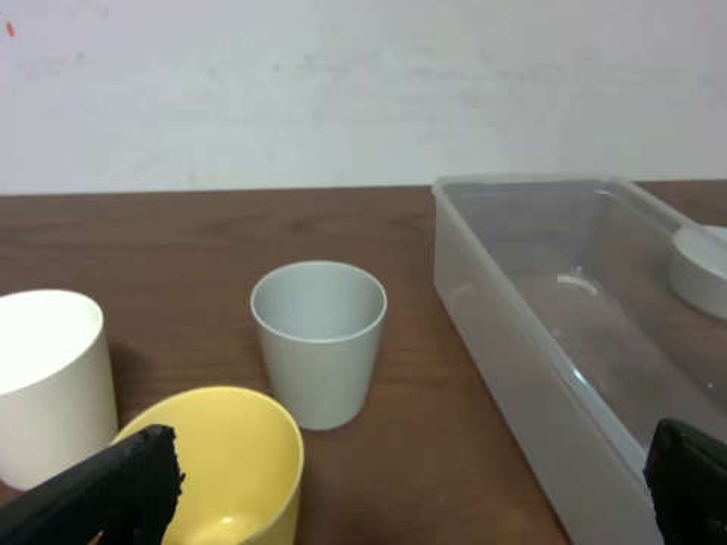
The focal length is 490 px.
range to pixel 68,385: 24.2 cm
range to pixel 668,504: 8.4 cm
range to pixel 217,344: 37.4 cm
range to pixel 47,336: 28.9 cm
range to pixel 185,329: 38.8 cm
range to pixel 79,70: 50.5 cm
